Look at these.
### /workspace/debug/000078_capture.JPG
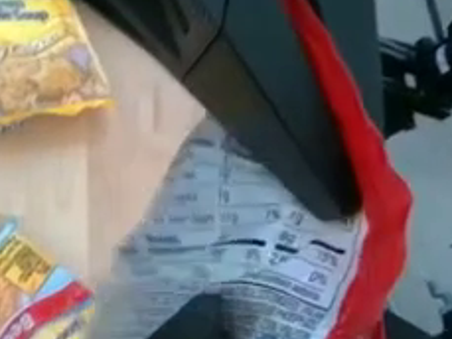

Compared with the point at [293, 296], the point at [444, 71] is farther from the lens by 65 centimeters.
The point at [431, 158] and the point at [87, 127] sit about 200 centimeters from each other.
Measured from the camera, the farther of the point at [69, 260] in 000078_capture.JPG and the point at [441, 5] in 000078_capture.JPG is the point at [441, 5] in 000078_capture.JPG.
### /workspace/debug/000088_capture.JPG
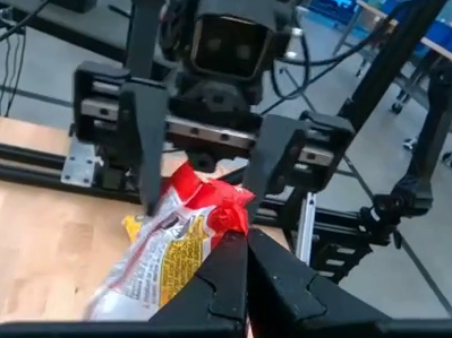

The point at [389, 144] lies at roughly 404 centimeters from the camera.
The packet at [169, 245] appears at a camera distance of 12 centimeters.
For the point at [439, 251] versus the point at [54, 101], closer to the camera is the point at [54, 101].
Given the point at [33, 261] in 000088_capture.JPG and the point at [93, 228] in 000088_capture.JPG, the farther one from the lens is the point at [93, 228] in 000088_capture.JPG.
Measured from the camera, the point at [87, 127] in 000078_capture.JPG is 50 centimeters away.
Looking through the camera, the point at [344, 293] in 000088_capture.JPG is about 7 centimeters away.
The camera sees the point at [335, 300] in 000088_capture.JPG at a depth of 6 centimeters.
